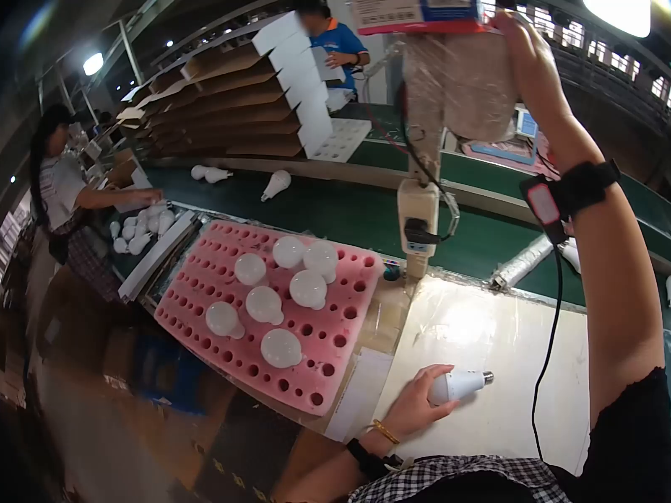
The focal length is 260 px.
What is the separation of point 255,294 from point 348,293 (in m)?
0.188

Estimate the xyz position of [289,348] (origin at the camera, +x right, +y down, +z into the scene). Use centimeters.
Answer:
(-7.8, 15.9, 39.9)

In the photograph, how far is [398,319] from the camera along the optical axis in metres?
0.498

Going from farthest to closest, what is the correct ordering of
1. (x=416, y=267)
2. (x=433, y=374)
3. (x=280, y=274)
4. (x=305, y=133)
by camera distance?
(x=305, y=133), (x=280, y=274), (x=416, y=267), (x=433, y=374)

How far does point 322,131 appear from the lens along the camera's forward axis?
2.887 feet

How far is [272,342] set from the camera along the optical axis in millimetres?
398

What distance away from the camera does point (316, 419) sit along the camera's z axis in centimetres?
41.0

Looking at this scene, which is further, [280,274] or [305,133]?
[305,133]

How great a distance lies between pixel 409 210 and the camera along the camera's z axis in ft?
1.118

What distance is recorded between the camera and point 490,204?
59.0 cm

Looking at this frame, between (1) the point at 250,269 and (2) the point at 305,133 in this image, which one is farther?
(2) the point at 305,133

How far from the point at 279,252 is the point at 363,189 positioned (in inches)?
19.96

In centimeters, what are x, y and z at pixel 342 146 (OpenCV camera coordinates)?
(2.0, -37.9, 87.7)

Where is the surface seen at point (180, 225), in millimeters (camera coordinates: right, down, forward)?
(-569, -93, 813)

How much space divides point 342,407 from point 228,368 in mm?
244

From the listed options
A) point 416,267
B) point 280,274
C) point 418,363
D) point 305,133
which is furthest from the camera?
point 305,133

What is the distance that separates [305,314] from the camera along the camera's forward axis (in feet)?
1.675

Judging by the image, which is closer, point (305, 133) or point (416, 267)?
point (416, 267)

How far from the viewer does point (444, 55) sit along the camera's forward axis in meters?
0.175

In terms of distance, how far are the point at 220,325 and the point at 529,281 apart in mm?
689

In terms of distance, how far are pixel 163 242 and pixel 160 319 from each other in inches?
13.48

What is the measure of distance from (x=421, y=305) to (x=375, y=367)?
0.522ft

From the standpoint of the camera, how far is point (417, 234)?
34.2cm
